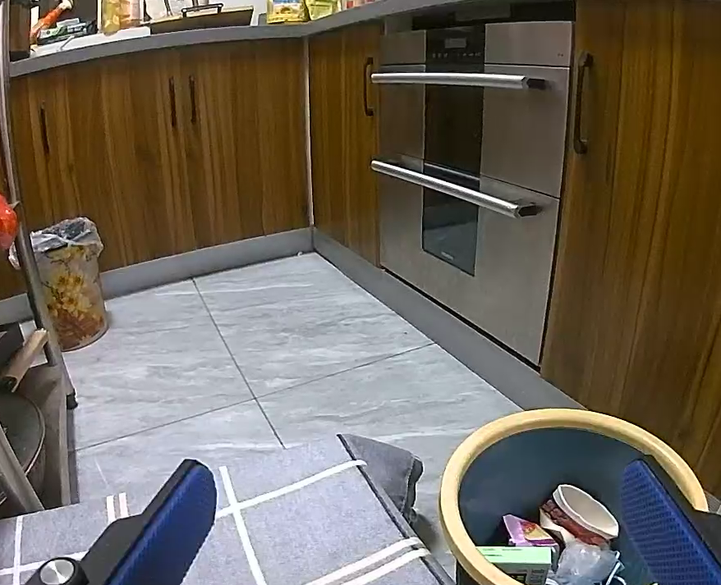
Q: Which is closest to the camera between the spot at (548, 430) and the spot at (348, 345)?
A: the spot at (548, 430)
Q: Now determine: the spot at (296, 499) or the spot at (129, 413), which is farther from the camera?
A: the spot at (129, 413)
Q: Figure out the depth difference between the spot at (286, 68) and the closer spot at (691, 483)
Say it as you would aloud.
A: one thousand one hundred thirteen millimetres
